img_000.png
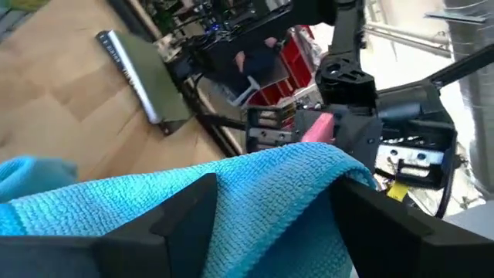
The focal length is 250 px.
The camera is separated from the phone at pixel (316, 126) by 19.9 cm.
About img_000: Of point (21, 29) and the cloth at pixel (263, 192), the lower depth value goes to the cloth at pixel (263, 192).
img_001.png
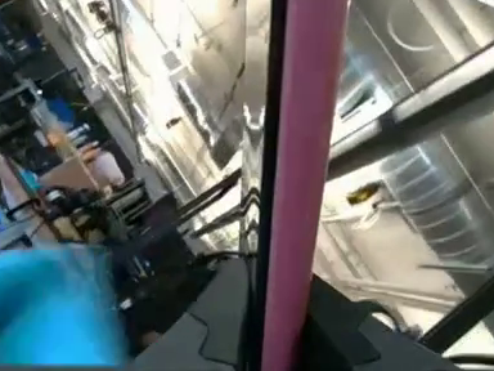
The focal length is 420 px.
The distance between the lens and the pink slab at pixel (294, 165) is 6.5 cm.
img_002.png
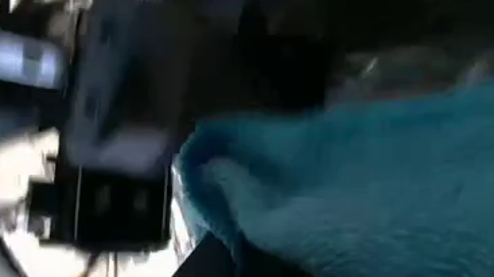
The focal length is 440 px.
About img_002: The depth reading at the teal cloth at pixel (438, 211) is 10.1 cm.
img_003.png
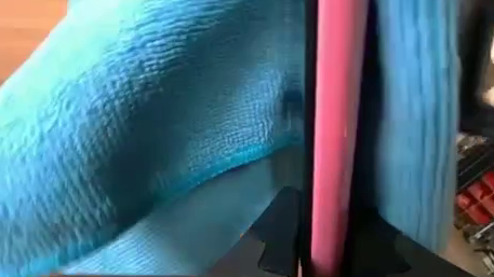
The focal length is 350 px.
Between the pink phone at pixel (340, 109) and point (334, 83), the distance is 0.5 cm.
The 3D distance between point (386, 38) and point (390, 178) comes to 3.3 cm.
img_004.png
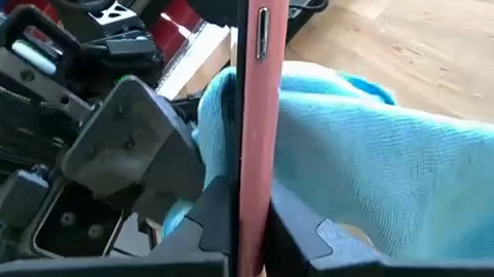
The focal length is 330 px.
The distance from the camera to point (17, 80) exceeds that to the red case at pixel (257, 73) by 6.6 cm.
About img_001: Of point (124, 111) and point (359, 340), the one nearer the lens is point (359, 340).
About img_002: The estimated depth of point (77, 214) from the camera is 17.8 cm.
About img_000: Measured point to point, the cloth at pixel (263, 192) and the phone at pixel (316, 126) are 11.8 cm apart.
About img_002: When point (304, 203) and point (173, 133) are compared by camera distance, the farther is point (173, 133).
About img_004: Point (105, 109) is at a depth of 15.3 cm.
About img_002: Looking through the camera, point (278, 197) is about 10.4 cm away.
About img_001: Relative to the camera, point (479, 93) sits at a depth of 169.6 cm.
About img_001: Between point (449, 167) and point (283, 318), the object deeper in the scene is point (449, 167).
